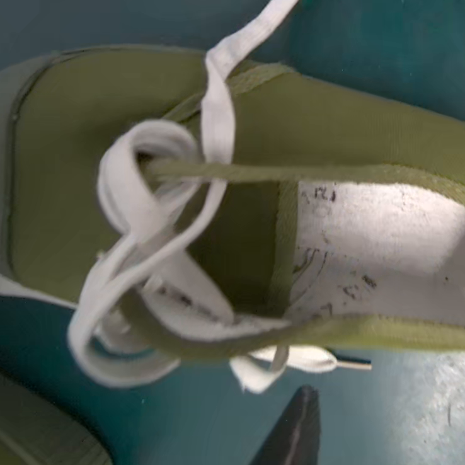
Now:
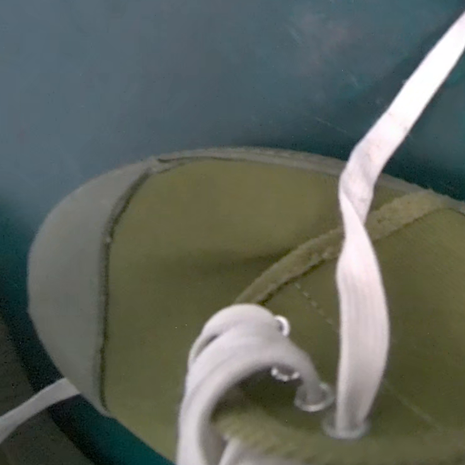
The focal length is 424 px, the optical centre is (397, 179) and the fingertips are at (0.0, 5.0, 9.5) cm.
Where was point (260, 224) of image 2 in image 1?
[150, 91]
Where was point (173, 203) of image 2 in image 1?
[75, 82]
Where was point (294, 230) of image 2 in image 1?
[178, 92]
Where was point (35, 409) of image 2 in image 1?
out of view
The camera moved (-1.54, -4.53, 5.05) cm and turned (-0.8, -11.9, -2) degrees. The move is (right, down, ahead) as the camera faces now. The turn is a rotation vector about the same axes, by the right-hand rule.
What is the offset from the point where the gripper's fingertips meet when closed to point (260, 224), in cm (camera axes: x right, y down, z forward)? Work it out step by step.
In image 1: (150, 91)
Lens distortion: small
With the camera's turn undone = (150, 91) rotated by (0.8, 11.9, 2) degrees = (259, 87)
Disparity in y = 87 - 224 = -137 px
Pixels from centre = 87 - 179 = -92 px
Depth = (focal length * move down - pixels from centre * move ahead) / disparity = (424 * (-4.53) - (-92) * 5.05) / (-137) = (-1920.72 - (-464.6)) / (-137) = -1456.12 / (-137) = 10.6 cm
Right of the camera = (x - centre x) * depth / focal length = (260 - 397) * 10.6 / 424 = -3.4 cm
Down from the camera = (y - centre y) * depth / focal length = (224 - 179) * 10.6 / 424 = 1.1 cm
Offset = (right, down, depth) - fingertips = (-3.4, 1.1, 10.6) - (0.0, 5.0, 9.5) = (-3.4, -3.9, 1.1) cm
Between the fingers? no
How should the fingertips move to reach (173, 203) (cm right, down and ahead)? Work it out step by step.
In image 1: (75, 82)
Lens distortion: small
With the camera's turn undone = (75, 82) rotated by (0.8, 11.9, 2) degrees = (199, 79)
Disparity in y = 79 - 203 = -124 px
Pixels from centre = 79 - 179 = -100 px
Depth = (focal length * move down - pixels from centre * move ahead) / disparity = (424 * (-4.53) - (-100) * 5.05) / (-124) = (-1920.72 - (-505)) / (-124) = -1415.72 / (-124) = 11.4 cm
Right of the camera = (x - centre x) * depth / focal length = (173 - 397) * 11.4 / 424 = -6.0 cm
Down from the camera = (y - centre y) * depth / focal length = (203 - 179) * 11.4 / 424 = 0.6 cm
Offset = (right, down, depth) - fingertips = (-6.0, 0.6, 11.4) - (0.0, 5.0, 9.5) = (-6.0, -4.4, 1.9) cm
Between the fingers? no
